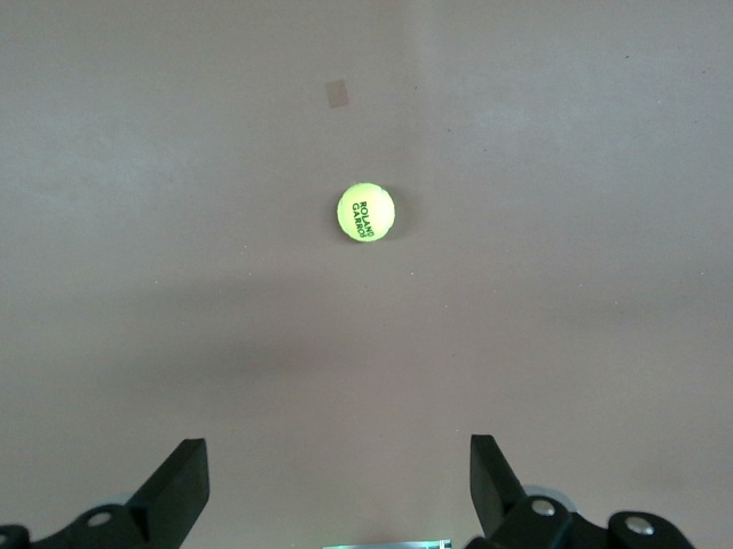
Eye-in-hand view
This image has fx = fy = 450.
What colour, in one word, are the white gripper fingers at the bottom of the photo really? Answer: Black
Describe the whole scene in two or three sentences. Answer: A yellow-green tennis ball with dark lettering rests on a plain greyish surface, with a small brownish square mark beyond it. Two black gripper fingers reach in from the bottom corners, and a bright bluish strip shows at the bottom edge between them.
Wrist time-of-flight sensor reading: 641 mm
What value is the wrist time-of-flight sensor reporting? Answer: 641 mm
Depth estimate for the point at [231, 50], please. Use a full sentence. Answer: The range from the camera to the point at [231, 50] is 520 millimeters.
Find the depth of the ball at [367, 215]. Use a full sentence. Answer: From where the picture was taken, the ball at [367, 215] is about 513 millimeters away.
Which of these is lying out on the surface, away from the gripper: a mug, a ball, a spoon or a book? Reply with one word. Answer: Ball
